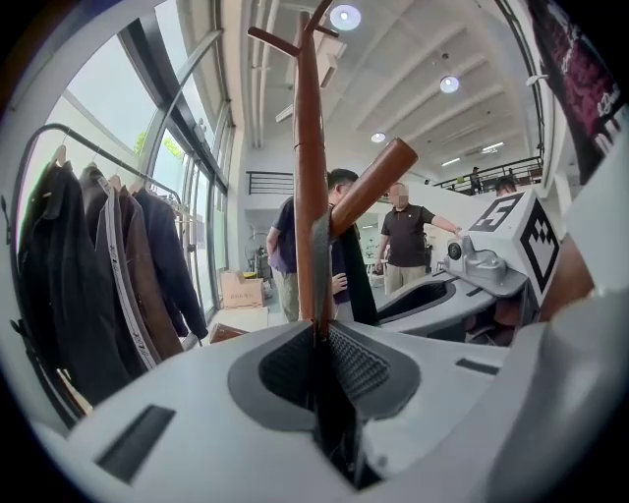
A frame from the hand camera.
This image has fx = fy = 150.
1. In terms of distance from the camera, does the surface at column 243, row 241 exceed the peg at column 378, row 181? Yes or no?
Yes.
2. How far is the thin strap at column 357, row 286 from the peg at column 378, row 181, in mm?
78 mm.
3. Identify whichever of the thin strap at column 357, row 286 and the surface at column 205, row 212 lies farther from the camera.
The surface at column 205, row 212.
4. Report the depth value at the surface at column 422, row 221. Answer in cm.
128.9 cm.
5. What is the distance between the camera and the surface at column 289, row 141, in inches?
174.2 in.
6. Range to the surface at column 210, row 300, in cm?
213.3 cm.
